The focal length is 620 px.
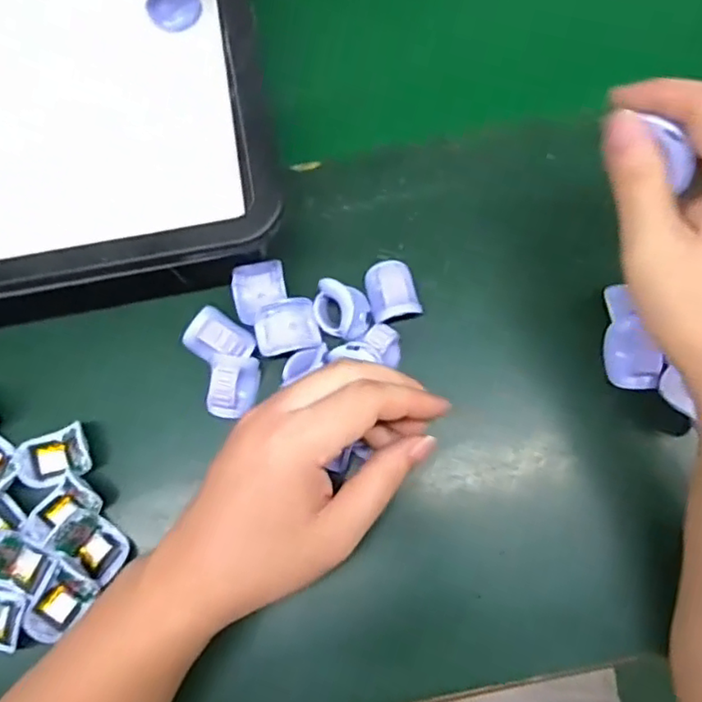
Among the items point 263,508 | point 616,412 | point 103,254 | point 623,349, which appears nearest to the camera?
point 263,508

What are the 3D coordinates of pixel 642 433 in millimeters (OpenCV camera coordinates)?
(199, 56, 423)

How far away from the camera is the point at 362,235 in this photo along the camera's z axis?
0.426 metres

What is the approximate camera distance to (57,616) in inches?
13.87

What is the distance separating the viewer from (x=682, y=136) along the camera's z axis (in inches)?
10.70

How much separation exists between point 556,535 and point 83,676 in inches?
12.25

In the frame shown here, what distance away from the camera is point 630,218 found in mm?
278

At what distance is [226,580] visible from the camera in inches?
11.01

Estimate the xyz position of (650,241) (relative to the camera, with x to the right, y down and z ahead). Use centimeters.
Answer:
(13.0, -4.8, 26.9)

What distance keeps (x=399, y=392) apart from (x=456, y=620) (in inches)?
9.11

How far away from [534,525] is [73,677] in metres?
0.308

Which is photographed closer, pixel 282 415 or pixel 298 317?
pixel 282 415

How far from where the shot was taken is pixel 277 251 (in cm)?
41.0

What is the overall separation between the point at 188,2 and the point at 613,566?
0.490 m

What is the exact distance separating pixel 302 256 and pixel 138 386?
0.559ft

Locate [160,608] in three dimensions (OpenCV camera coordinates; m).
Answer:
(-0.086, 0.117, 0.285)

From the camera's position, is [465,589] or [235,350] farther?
[465,589]

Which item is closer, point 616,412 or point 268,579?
point 268,579

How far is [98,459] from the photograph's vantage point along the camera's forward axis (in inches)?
14.92

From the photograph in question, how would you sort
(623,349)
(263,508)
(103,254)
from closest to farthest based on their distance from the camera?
(263,508) → (103,254) → (623,349)

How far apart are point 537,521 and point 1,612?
0.346 metres

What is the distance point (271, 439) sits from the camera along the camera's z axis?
0.909 feet

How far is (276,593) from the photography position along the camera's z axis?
29.2 centimetres
